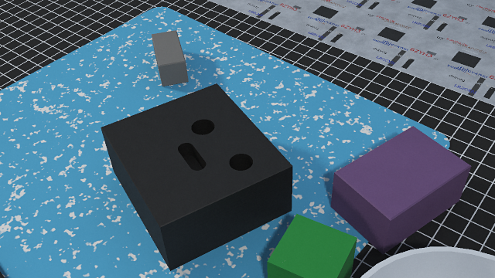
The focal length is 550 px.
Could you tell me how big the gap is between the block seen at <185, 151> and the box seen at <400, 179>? 3cm.
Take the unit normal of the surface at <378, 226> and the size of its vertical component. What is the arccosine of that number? 90 degrees.
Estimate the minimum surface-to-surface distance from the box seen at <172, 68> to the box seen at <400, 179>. 18cm.
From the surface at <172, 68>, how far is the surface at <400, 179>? 22cm.
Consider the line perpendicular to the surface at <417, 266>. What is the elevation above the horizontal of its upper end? 18 degrees.
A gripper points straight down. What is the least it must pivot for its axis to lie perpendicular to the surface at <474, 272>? 67 degrees.
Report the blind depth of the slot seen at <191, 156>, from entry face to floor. 1cm.
